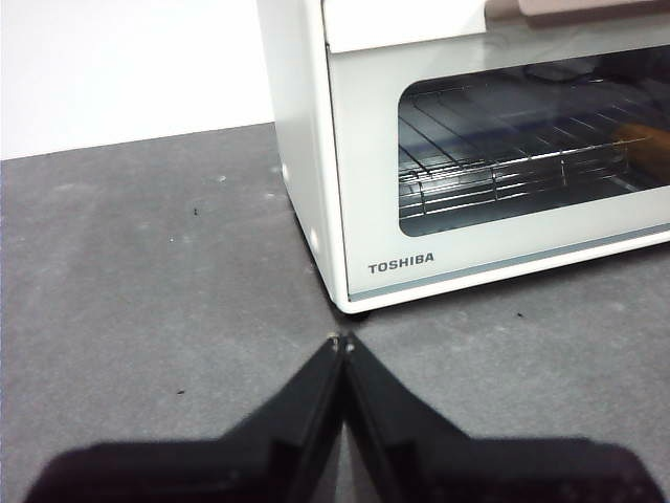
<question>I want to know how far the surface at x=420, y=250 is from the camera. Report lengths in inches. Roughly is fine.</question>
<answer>11 in.</answer>
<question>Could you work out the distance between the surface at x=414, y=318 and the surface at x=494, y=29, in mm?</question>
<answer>179 mm.</answer>
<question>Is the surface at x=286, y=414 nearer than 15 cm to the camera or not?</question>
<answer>Yes.</answer>
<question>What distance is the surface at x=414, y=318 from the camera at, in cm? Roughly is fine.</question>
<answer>32 cm.</answer>
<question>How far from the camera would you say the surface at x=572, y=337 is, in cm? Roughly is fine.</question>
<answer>29 cm.</answer>
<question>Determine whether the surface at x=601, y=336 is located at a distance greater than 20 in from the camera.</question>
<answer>No.</answer>
